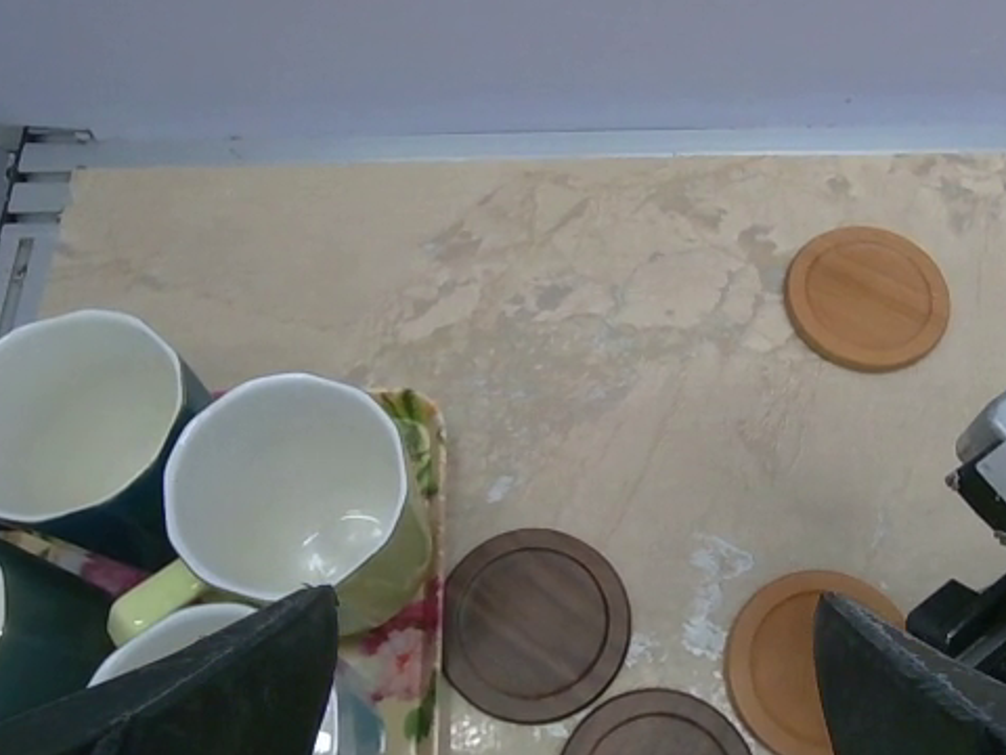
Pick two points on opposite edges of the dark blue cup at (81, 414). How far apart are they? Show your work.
Physical span: about 8.2 cm
Endpoints: (42, 530), (116, 312)
Span in the image = sqrt((116 - 42)^2 + (530 - 312)^2) = 230 px
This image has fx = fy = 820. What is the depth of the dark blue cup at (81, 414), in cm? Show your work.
Distance = focal length * physical span / span in the image = 820 * 8.2 / 230 = 29.2 cm
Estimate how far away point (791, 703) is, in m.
0.366
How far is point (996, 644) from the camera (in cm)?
24.2
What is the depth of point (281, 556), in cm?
35.2
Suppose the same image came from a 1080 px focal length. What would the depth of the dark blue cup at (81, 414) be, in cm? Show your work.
Distance = focal length * physical span / span in the image = 1080 * 8.2 / 230 = 38.5 cm
